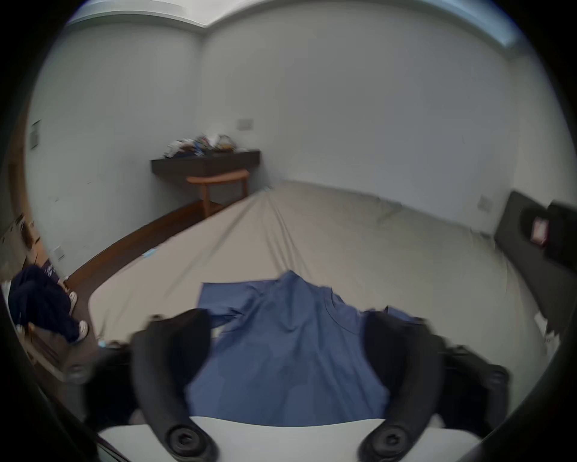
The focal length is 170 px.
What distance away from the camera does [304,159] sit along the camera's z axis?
4.196 ft

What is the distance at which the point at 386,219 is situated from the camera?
0.86m

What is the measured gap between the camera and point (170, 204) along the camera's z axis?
5.341 feet

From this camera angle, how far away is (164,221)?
1595 mm

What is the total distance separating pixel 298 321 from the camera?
1.112 ft

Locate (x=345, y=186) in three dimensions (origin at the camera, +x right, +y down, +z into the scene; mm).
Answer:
(438, -348, 1241)

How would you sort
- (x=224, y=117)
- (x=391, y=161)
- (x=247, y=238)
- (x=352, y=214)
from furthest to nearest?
(x=224, y=117), (x=391, y=161), (x=352, y=214), (x=247, y=238)

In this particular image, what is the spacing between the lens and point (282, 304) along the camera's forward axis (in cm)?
37.1

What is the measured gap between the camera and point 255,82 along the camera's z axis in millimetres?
1098

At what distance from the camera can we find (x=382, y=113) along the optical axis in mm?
879

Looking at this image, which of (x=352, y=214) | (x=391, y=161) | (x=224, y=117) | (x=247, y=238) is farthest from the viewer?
(x=224, y=117)

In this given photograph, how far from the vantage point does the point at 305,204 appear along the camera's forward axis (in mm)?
949

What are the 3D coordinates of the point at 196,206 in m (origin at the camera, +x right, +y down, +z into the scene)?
(-1.165, -0.327, 1.964)

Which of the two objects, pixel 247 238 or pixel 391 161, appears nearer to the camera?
pixel 247 238

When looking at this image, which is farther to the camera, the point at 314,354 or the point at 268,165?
the point at 268,165

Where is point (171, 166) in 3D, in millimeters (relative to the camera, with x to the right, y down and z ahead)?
(-960, -532, 1121)

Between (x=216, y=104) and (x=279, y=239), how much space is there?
1.64 m

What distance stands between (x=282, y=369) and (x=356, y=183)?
124.4 centimetres

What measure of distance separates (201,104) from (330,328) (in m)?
2.19

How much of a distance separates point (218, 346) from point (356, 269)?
0.44 meters

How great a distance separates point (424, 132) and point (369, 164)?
0.49 m

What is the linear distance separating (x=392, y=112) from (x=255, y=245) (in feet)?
4.02

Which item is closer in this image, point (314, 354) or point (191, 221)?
point (314, 354)
